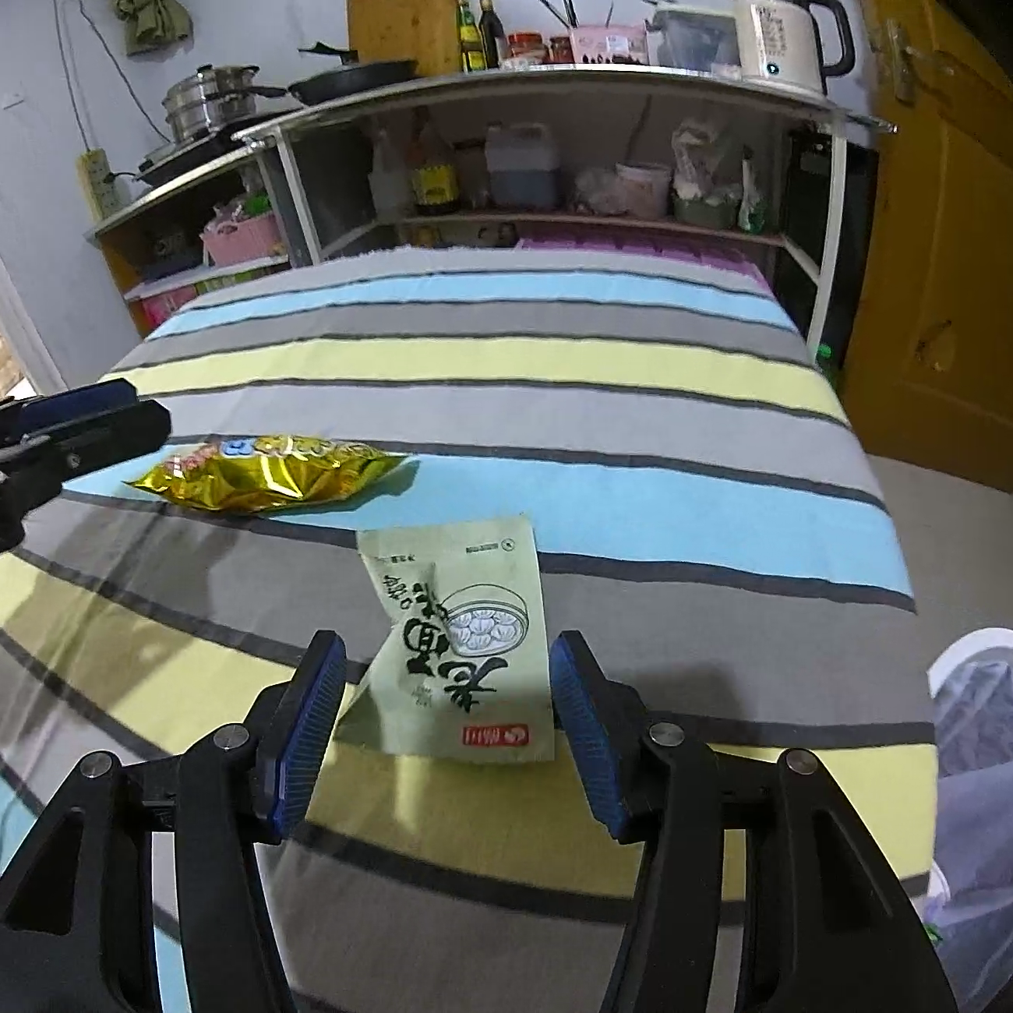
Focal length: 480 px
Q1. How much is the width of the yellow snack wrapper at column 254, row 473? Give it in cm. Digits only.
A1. 3.1

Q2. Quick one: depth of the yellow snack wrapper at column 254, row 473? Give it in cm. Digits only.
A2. 18.5

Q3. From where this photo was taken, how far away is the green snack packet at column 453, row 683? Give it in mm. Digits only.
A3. 131

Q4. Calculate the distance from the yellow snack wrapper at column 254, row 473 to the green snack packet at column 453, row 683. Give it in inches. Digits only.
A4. 4.6

